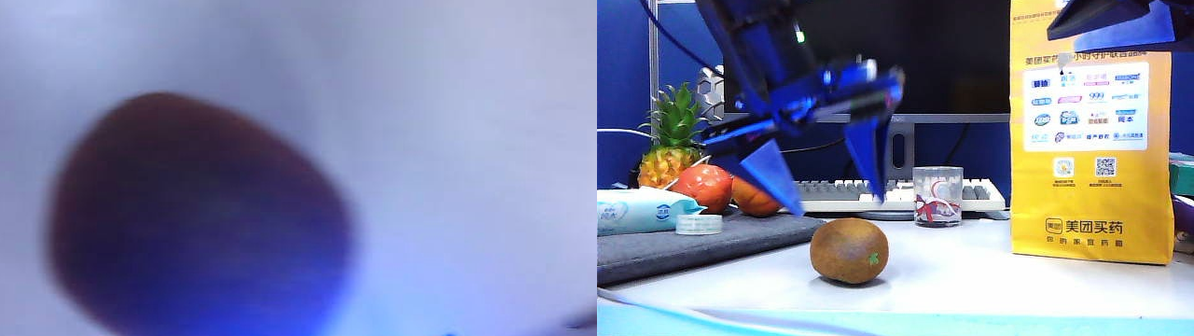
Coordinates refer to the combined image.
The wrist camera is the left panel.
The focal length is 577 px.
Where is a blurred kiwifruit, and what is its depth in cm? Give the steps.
Location: (199, 231)
Endpoints: (57, 183), (344, 282)
Apparent span = √((344 − 57)² + (282 − 183)²) = 304 px
Physical span ≈ 8.8 cm
Depth = focal length × physical span ÷ apparent span = 577 × 8.8 ÷ 304 = 16.7 cm
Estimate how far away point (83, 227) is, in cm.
16.1
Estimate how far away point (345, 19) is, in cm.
17.6
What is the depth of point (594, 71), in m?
0.192
